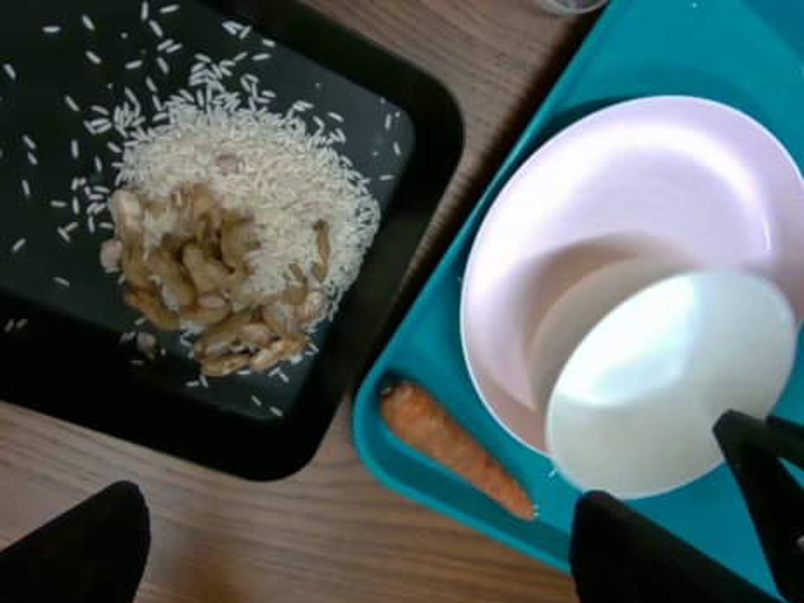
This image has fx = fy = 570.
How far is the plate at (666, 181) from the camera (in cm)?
27.2
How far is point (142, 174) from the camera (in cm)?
23.8
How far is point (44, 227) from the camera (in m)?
0.242
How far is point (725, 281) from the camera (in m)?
0.255
